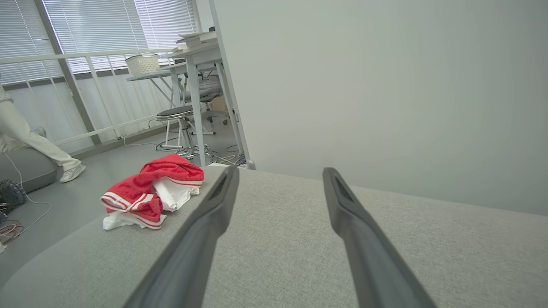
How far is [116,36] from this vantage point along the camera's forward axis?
2.515 meters

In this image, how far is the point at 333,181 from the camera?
0.095 m

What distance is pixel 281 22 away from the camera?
58.3cm

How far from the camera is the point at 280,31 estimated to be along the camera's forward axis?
0.595 meters

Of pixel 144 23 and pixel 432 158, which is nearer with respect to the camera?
pixel 432 158

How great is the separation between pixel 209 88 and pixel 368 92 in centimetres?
225.1

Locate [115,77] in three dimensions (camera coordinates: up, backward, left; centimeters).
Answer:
(98.9, -259.9, 202.1)

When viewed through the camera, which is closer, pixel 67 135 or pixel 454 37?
pixel 454 37

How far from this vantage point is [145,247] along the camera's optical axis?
34.4cm

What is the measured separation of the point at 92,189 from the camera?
5.651ft

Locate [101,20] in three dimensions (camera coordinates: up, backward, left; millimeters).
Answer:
(1599, -2373, 2056)

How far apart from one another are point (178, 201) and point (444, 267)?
448mm

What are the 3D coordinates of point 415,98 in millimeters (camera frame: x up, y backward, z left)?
(128, -471, -323)

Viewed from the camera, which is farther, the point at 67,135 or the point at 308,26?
the point at 67,135

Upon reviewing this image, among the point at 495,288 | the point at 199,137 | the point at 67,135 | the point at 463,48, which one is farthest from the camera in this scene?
the point at 67,135

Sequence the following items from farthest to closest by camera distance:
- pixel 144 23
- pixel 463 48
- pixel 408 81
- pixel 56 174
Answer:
pixel 144 23 > pixel 56 174 > pixel 408 81 > pixel 463 48

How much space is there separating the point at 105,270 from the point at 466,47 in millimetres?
744

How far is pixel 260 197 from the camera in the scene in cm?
42.2

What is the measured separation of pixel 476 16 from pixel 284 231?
51.4 cm

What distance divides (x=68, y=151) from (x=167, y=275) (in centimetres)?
331.3

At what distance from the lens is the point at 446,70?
1.366ft

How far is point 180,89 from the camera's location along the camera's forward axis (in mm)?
1878

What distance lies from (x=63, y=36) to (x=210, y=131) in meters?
1.883
